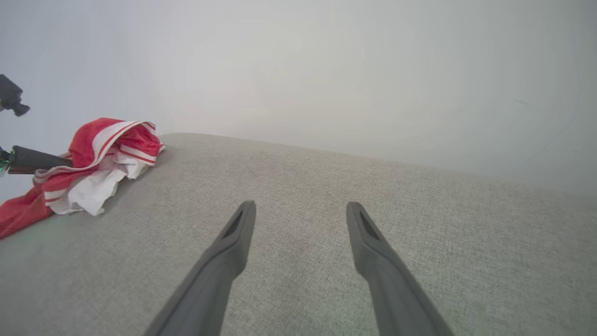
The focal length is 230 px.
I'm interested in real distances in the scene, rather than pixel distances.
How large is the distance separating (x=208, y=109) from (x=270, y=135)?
22.1 centimetres

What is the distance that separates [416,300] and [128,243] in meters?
0.260

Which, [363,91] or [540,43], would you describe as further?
[363,91]

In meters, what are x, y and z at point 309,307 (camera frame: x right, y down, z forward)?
(0.008, 0.092, 0.151)

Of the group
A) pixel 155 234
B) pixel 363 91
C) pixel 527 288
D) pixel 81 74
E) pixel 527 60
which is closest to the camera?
pixel 527 288

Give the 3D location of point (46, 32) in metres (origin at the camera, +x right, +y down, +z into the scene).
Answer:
(-0.760, -0.408, 0.646)

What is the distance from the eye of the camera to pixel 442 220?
19.6cm

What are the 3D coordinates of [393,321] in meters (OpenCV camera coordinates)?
(0.026, 0.042, 0.062)

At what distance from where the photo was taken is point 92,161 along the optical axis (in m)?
0.312

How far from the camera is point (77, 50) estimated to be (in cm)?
71.5

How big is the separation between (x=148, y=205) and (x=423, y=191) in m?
0.307

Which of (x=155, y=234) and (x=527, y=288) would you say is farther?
(x=155, y=234)

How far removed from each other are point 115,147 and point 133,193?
85mm

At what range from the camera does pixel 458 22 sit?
0.304 meters

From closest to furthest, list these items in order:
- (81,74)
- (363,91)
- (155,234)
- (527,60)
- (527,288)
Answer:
(527,288), (155,234), (527,60), (363,91), (81,74)

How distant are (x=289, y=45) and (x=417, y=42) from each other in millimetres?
225

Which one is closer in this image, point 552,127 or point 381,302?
point 381,302

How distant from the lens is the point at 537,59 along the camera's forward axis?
11.06 inches

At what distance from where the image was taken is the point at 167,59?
64.5 centimetres

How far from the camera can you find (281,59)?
18.37 inches

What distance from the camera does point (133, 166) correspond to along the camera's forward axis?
1.068 feet

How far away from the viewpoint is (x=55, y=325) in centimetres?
16.8

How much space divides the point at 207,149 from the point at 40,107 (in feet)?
2.399
